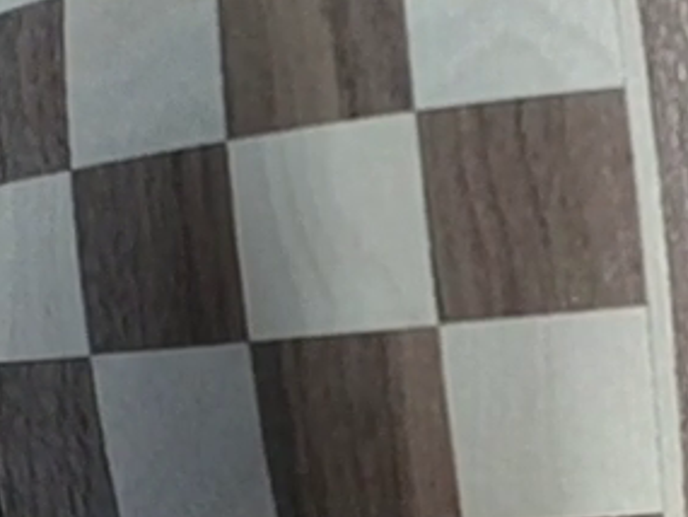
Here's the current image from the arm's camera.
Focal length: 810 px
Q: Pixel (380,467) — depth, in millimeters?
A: 118 mm.
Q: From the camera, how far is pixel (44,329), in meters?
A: 0.135 m.
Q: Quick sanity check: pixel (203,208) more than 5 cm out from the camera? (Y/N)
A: Y.
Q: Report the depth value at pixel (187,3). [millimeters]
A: 124 mm.
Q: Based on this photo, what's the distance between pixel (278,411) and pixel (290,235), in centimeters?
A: 2.7 cm.
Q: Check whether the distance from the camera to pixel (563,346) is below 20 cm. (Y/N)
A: Y.
